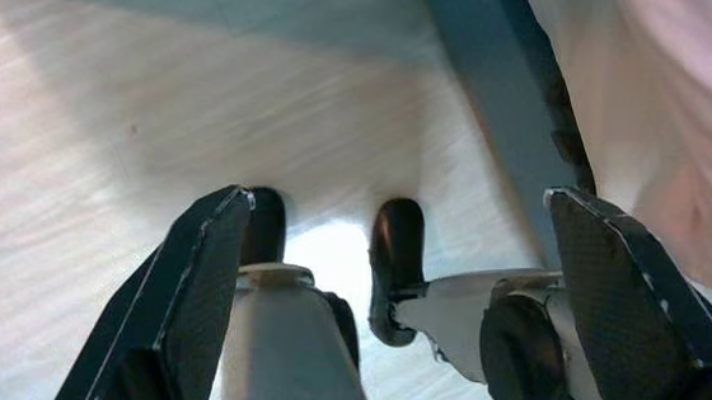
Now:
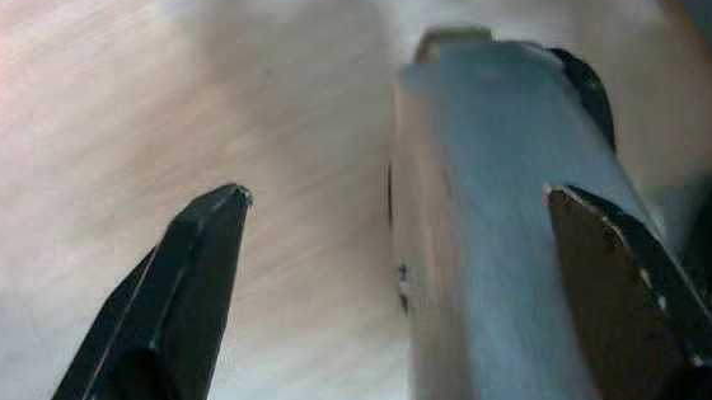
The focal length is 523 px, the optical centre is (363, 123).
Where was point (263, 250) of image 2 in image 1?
hidden
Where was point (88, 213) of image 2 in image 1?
out of view
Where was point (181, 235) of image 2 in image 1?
on the gripper
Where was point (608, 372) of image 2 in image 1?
on the gripper
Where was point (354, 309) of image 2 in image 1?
hidden
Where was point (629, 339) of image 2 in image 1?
on the gripper
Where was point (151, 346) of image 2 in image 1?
on the gripper
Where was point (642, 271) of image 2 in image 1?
on the gripper
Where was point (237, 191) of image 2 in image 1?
on the gripper
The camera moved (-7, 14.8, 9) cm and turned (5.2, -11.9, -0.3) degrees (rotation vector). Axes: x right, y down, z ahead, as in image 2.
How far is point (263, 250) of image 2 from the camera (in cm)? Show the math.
Same point in image 1: hidden, so can't triangulate
Estimated depth ≈ 52.8 cm
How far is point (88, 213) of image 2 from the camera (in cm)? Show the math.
Same point in image 1: out of view, so can't triangulate
Estimated depth ≈ 54.3 cm
